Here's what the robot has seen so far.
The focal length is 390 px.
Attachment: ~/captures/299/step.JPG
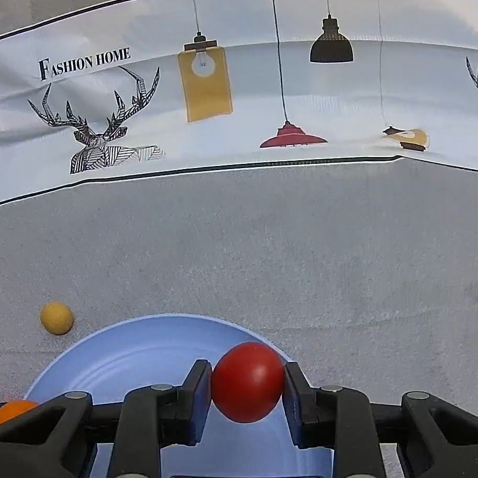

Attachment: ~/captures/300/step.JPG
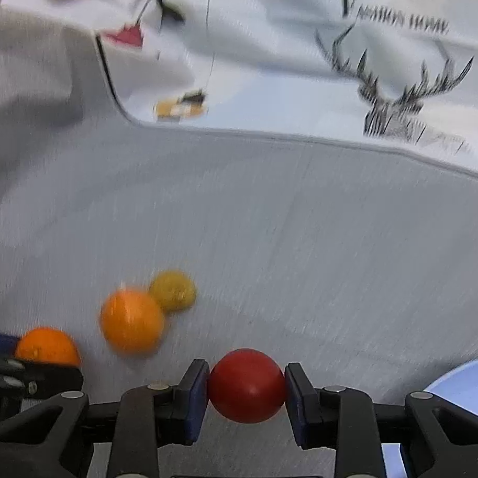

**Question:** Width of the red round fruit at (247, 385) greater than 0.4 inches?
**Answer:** Yes

